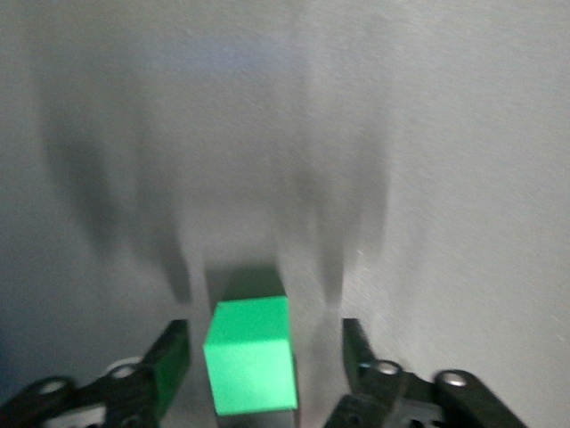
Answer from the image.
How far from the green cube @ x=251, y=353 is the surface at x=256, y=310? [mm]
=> 28
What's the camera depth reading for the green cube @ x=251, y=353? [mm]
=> 127
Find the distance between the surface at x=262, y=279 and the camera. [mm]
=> 164
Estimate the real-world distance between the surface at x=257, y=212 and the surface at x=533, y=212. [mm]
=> 123
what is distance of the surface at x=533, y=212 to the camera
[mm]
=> 152
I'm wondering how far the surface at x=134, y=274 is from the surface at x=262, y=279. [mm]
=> 62
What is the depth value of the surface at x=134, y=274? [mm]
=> 165
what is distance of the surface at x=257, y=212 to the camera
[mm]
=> 155
